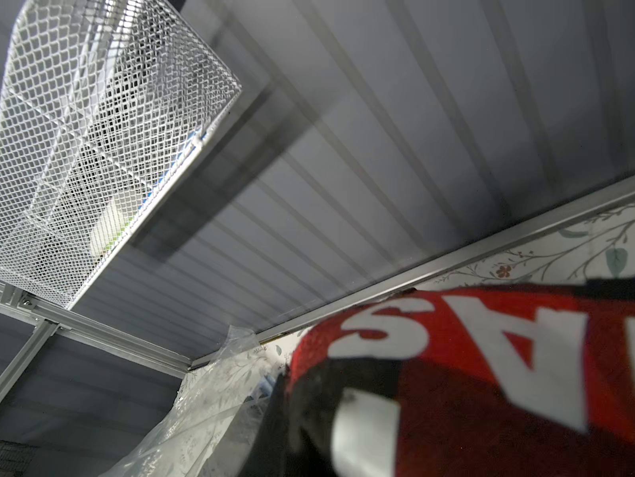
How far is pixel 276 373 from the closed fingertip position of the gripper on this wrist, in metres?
0.48

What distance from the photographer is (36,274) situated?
1.054ft

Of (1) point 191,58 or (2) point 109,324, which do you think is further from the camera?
(2) point 109,324

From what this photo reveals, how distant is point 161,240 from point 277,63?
1.148ft

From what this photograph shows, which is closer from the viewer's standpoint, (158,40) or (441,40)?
(158,40)

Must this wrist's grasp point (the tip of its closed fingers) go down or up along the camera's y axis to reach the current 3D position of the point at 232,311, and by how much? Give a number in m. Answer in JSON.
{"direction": "down", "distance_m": 0.107}

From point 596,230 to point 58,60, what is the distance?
0.49m

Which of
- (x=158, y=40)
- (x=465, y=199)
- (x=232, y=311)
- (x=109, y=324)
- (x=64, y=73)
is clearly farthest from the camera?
(x=109, y=324)

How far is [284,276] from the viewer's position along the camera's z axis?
1.650 ft

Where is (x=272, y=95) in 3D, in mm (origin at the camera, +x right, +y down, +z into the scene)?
(-49, -143, 282)

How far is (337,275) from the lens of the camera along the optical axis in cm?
48.8

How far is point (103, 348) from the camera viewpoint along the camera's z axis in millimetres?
723

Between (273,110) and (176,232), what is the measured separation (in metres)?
0.27

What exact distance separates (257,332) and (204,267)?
23.8 cm

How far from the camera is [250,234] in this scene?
43.2cm

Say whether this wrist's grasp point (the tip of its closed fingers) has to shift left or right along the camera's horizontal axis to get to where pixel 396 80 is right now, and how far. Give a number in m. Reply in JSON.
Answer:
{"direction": "right", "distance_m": 0.080}

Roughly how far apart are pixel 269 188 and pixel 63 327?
71.6cm

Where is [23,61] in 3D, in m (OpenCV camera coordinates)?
(-0.178, -0.100, 0.154)

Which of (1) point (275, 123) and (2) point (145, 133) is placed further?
(1) point (275, 123)

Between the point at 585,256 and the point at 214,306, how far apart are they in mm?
621

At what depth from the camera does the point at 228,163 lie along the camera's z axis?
0.34 meters

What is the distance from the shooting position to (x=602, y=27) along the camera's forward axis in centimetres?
23.0

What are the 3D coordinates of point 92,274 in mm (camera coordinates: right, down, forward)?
(-275, 41, 317)

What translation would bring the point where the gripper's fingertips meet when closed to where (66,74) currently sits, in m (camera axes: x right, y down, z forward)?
(-0.164, -0.151, 0.074)

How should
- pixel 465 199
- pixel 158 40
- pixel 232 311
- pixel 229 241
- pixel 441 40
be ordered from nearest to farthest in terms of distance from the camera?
pixel 158 40, pixel 441 40, pixel 465 199, pixel 229 241, pixel 232 311

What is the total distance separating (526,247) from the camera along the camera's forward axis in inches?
13.10

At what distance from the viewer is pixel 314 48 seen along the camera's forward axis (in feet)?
0.82
